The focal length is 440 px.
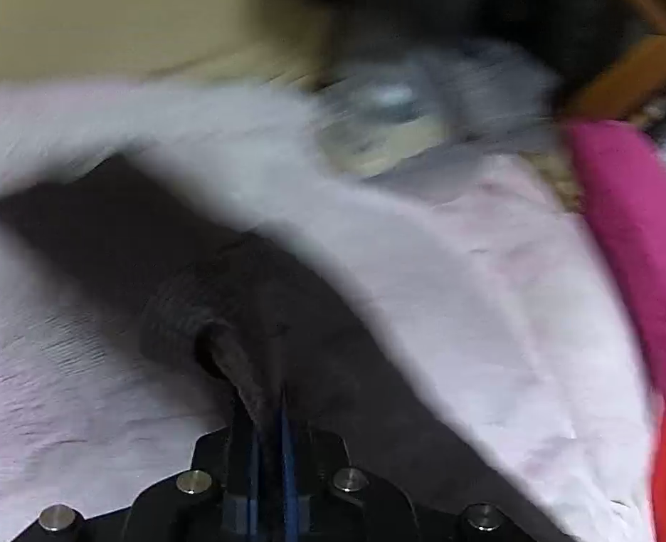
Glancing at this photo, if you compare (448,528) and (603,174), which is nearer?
(448,528)

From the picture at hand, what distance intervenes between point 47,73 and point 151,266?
127 millimetres

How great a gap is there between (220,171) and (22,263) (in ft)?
0.409

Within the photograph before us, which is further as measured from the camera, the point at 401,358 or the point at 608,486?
the point at 608,486

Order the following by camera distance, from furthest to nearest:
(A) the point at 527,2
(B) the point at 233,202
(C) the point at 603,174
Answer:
(C) the point at 603,174 > (A) the point at 527,2 > (B) the point at 233,202

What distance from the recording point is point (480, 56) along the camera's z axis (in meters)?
0.329

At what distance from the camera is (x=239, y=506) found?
7.0 centimetres

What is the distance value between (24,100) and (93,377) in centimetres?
14.2

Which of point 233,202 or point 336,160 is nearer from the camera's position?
point 233,202

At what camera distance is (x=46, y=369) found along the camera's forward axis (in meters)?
0.125

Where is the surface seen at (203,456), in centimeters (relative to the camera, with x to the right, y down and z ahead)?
(-2.7, 4.0, 8.5)

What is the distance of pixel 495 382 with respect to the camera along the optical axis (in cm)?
30.7

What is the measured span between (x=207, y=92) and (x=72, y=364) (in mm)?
198

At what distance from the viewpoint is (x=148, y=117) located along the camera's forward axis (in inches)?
8.47

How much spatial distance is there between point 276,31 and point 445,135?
158 millimetres

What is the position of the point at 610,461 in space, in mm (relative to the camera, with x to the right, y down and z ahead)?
(353, 224, 421)

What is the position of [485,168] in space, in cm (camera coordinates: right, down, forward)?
(16.2, -10.6, 42.9)

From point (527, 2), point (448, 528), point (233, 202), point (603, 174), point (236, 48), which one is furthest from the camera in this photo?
point (603, 174)

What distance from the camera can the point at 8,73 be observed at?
16.0 cm

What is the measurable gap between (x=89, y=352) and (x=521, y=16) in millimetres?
429

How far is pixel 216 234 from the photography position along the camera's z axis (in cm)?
20.8

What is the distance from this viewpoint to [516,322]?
16.25 inches

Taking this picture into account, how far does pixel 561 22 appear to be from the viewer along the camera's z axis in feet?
1.075
